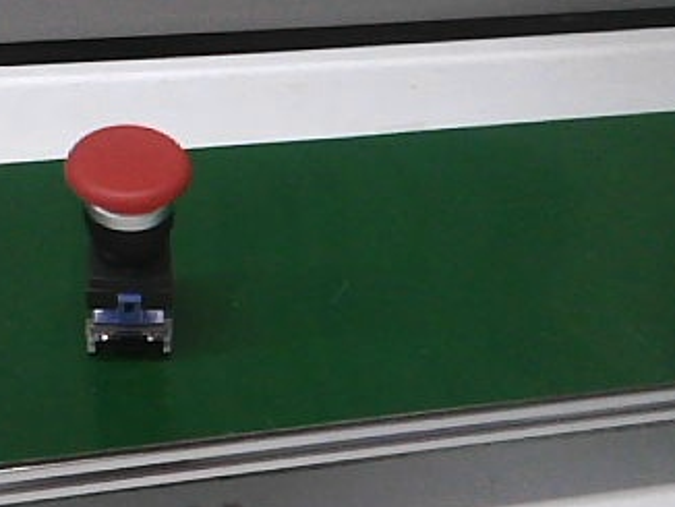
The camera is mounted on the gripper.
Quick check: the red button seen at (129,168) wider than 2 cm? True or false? true
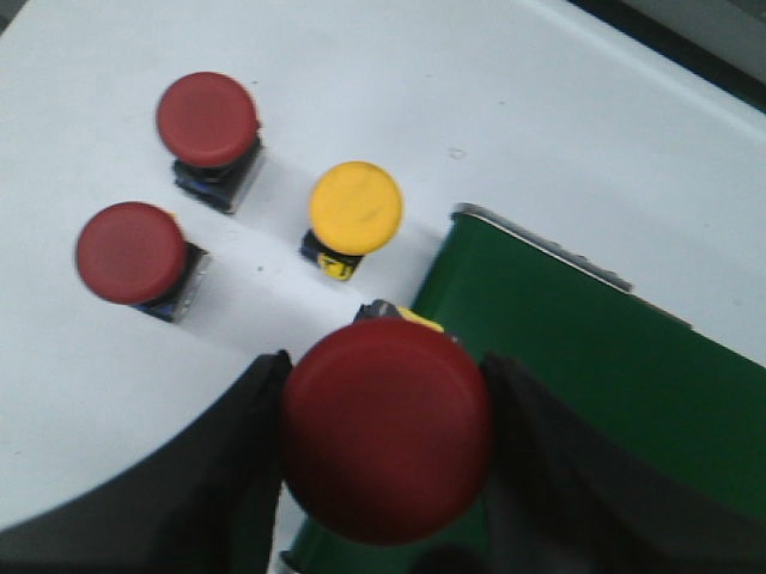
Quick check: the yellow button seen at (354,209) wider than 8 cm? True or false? false
